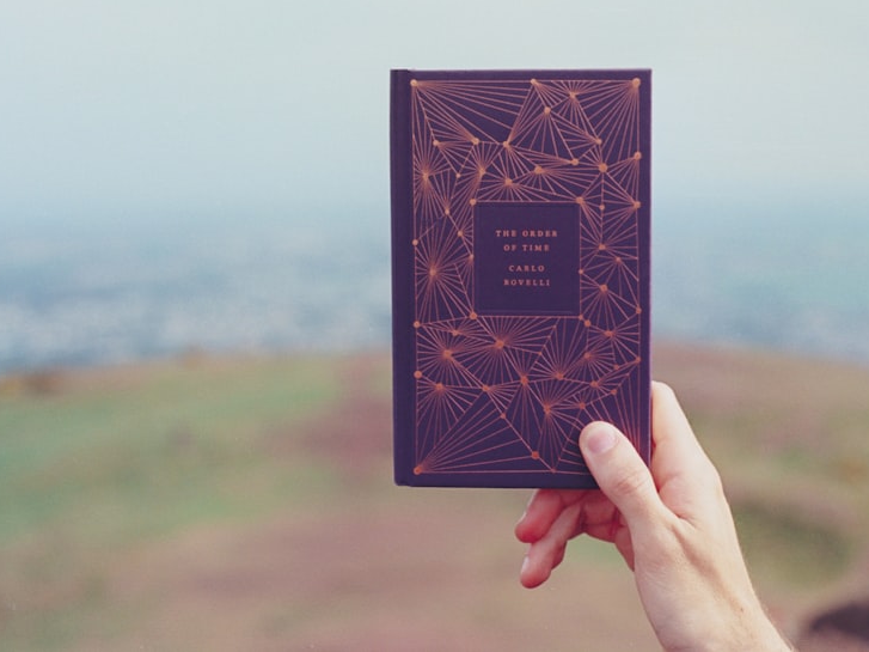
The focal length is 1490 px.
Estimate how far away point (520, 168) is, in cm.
66.0
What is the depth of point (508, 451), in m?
0.67
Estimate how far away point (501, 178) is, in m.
0.66
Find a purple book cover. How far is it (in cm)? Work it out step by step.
Pixel: (516, 270)
Endpoints: (506, 486), (531, 73)
Size in pixels = sqrt((531 - 506)^2 + (486 - 73)^2) = 414 px
True size: about 18.5 cm
Depth = focal length * true size / size in pixels = 1490 * 18.5 / 414 = 66.6 cm
